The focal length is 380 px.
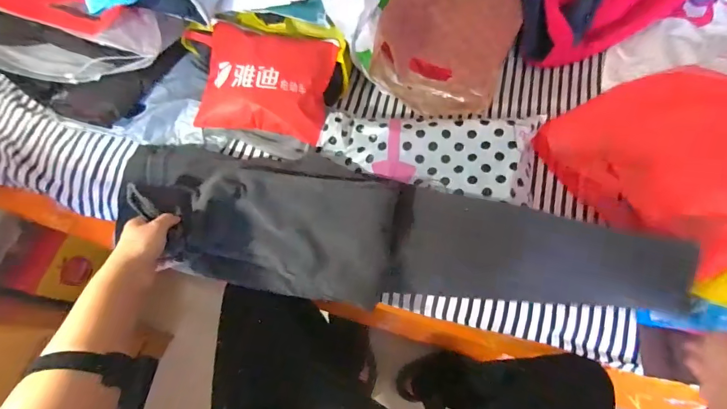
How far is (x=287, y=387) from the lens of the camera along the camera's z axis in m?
0.569

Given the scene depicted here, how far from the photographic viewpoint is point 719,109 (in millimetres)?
675

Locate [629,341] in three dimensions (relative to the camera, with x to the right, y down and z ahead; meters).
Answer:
(0.431, 0.222, 0.622)

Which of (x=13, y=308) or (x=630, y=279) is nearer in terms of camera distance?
(x=630, y=279)

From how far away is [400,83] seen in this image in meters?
0.690

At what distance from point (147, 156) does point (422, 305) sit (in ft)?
1.810

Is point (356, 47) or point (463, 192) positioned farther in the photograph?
point (356, 47)

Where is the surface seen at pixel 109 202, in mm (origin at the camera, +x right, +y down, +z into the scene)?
(-476, -3, 719)

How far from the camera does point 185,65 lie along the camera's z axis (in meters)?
0.750

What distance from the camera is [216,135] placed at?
754 mm

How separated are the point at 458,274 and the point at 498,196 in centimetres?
14.9

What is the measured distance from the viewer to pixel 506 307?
25.41 inches

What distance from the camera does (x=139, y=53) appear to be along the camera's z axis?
0.623m

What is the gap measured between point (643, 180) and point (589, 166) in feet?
0.279

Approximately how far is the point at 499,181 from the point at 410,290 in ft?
0.778

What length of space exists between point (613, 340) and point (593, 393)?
9.6 centimetres

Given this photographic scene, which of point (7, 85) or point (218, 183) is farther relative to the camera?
point (7, 85)

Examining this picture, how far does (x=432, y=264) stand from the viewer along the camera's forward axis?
2.161ft

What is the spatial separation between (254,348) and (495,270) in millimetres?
407

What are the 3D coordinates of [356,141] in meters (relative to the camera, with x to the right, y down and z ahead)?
(-0.013, -0.119, 0.722)

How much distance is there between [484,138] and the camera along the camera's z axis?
0.675m
